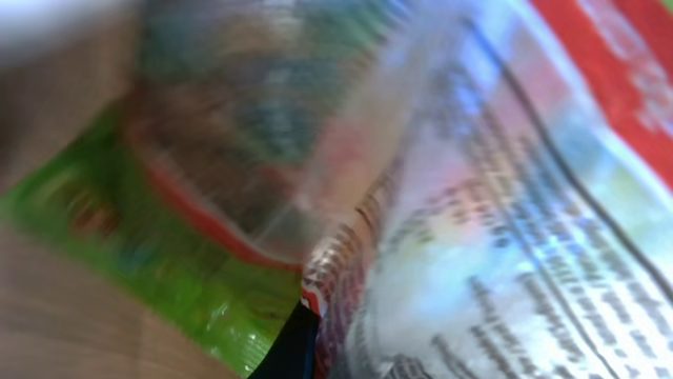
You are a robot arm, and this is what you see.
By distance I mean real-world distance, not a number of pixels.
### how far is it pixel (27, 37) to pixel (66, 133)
~38 millimeters

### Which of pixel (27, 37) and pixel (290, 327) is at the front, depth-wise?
pixel (290, 327)

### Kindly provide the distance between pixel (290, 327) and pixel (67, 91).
~140 millimeters

